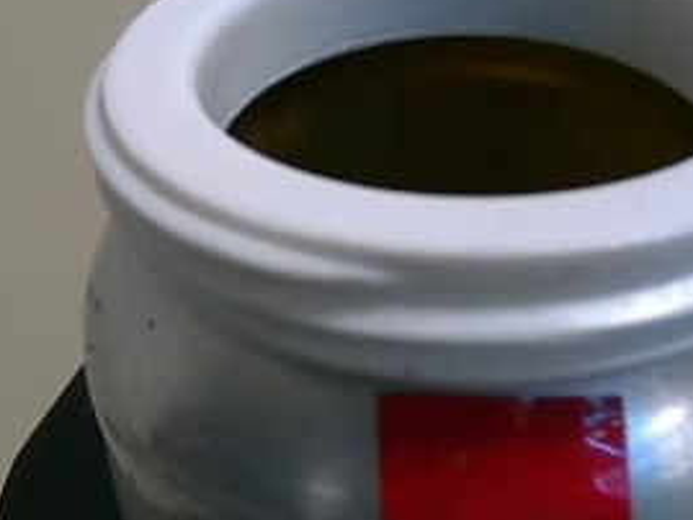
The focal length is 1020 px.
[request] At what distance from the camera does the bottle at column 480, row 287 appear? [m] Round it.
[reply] Roughly 0.06 meters from the viewpoint.
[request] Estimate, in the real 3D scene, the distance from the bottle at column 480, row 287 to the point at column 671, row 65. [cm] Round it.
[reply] Roughly 4 centimeters in a straight line.
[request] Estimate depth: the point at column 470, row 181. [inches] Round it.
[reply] About 4 inches.
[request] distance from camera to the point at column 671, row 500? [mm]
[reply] The camera is 66 millimeters from the point at column 671, row 500.
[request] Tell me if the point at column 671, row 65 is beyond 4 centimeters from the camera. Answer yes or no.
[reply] Yes.
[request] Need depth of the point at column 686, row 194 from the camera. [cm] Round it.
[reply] Depth: 6 centimeters.
